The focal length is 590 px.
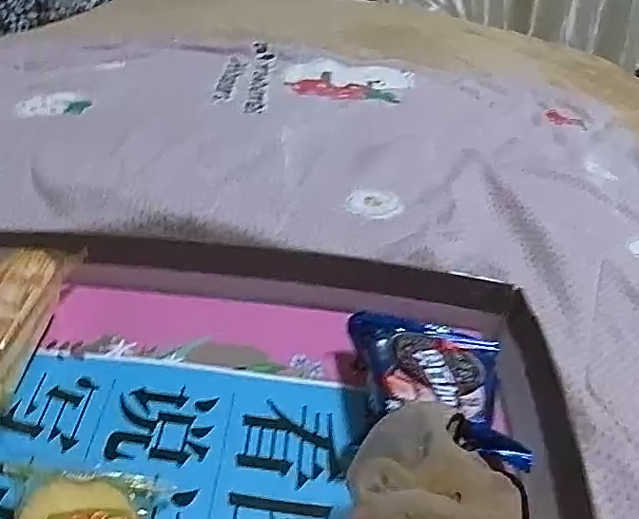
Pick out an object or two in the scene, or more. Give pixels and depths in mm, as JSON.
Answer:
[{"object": "shallow pink-lined tray", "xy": [230, 259], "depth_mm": 280}, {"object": "beige scrunchie", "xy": [449, 507], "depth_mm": 131}, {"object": "wrapped bread", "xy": [2, 317], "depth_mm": 220}, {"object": "blue biscuit packet", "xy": [430, 364], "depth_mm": 230}]

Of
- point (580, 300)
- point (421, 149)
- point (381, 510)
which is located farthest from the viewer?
point (421, 149)

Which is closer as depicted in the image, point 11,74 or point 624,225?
point 624,225

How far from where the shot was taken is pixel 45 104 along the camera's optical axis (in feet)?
1.599

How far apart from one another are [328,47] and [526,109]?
11.63 inches

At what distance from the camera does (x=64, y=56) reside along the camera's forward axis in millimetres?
641

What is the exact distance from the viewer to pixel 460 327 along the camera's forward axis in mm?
286

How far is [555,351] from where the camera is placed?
0.930ft

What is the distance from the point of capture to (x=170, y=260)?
0.279m

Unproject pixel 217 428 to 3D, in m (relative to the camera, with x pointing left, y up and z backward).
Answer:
(0.039, -0.066, -0.219)

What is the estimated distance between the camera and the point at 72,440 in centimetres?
20.2

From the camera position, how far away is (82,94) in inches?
20.05

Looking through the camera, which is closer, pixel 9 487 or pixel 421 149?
pixel 9 487

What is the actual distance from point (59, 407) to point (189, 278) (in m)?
0.093

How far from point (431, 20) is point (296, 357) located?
1.149 meters

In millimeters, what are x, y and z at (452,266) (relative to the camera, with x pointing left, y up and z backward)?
(-74, -2, -322)

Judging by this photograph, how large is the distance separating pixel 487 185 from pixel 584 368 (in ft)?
0.570

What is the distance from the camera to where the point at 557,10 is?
7.345 feet
